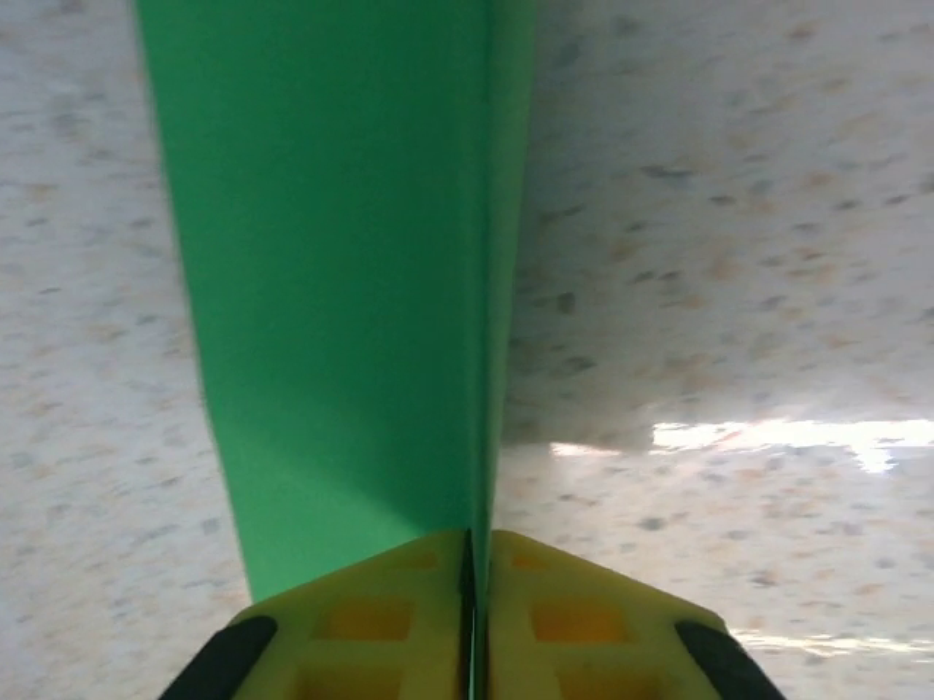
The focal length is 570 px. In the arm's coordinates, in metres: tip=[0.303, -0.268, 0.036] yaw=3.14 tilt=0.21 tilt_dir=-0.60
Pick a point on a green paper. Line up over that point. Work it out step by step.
Green paper: pixel (342, 137)
Going straight down, the gripper lands at: (496, 477)
Gap right in the picture ≈ -0.028 m
Gap up in the picture ≈ 0.065 m
Picture right, in the arm's axes = (cos(yaw), sin(yaw)) = (cos(3.14), sin(3.14)) = (-1.000, 0.002)
Picture up, in the arm's axes = (-sin(yaw), cos(yaw)) = (-0.002, -1.000)
Move = gap right × picture right + gap up × picture up = -0.028 × (-1.000, 0.002) + 0.065 × (-0.002, -1.000) = (0.028, -0.065) m
Goal = tip + move = (0.303, -0.268) + (0.028, -0.065) = (0.331, -0.333) m
Distance to move = √(0.028² + (-0.065)²) = 0.071 m
Lined up to begin with (within 0.02 m)? 0.071 ≥ 0.02, so no
